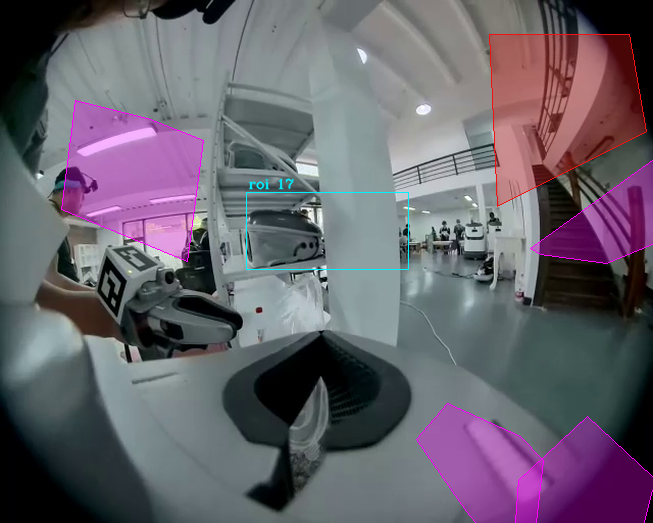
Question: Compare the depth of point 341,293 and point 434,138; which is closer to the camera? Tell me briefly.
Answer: point 341,293

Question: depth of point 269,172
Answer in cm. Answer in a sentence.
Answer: Point 269,172 sits about 63.6 centimeters away.

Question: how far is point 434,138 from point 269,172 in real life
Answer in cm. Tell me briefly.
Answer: Around 689.2 centimeters, point to point.

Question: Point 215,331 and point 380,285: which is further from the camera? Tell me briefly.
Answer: Point 380,285, by depth.

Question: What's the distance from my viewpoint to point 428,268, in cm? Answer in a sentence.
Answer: The camera is 323.2 centimeters from point 428,268.

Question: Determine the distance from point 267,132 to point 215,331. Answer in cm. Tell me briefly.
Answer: Around 119.9 centimeters.

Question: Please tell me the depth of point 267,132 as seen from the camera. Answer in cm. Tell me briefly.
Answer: Roughly 84.2 centimeters.

